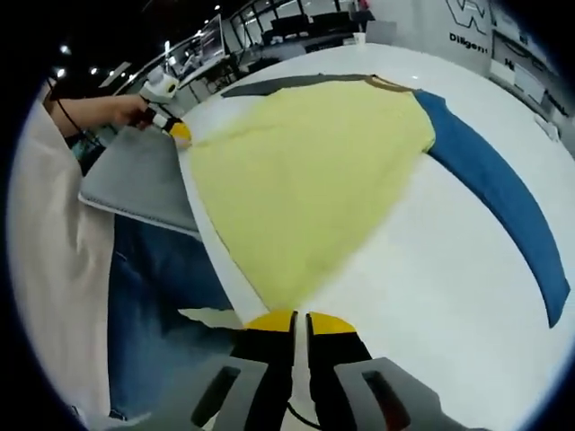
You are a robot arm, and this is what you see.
Q1. Is the point at <292, 197> further away from the camera than the point at <296, 155>?
A1. no

Q2. Tell me which of the point at <269, 235> and the point at <240, 137> sits nearer to the lens.
A2. the point at <269, 235>

Q3. Hey, which is nearer the camera, the point at <448, 268> or the point at <167, 204>?
A3. the point at <448, 268>

